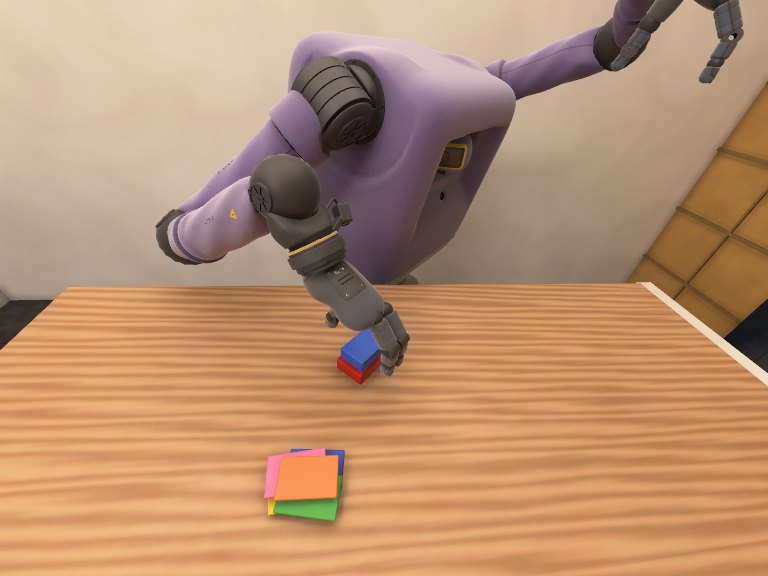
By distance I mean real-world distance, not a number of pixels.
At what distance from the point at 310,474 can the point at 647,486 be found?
1.223 ft

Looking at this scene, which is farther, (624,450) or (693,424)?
(693,424)

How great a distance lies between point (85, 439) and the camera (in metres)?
0.34

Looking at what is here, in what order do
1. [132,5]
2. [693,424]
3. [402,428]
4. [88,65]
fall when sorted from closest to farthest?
1. [402,428]
2. [693,424]
3. [132,5]
4. [88,65]

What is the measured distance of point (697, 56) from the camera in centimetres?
124.2

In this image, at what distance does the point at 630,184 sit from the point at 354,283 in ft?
6.03

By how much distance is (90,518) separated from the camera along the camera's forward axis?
286 mm

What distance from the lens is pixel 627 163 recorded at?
149.2 centimetres

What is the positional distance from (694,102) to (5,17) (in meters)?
2.53

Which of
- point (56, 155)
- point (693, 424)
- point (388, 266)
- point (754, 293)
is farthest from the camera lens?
point (754, 293)

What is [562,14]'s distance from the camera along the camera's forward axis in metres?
1.11

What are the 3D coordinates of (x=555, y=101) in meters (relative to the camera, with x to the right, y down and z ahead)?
(0.706, -0.768, 1.283)

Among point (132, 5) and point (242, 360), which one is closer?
point (242, 360)

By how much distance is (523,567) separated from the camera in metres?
0.28

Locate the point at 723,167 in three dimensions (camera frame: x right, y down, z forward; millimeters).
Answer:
(1620, -575, 1487)

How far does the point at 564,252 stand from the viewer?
5.866 feet

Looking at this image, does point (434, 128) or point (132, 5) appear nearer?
point (434, 128)

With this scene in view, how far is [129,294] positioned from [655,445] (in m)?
0.80

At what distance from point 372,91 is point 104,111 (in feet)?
4.04

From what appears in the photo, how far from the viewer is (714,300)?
152.7 cm

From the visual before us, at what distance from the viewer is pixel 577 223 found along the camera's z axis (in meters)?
1.67

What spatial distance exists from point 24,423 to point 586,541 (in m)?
0.60

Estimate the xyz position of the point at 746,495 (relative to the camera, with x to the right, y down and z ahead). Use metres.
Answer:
(0.408, 0.234, 0.351)
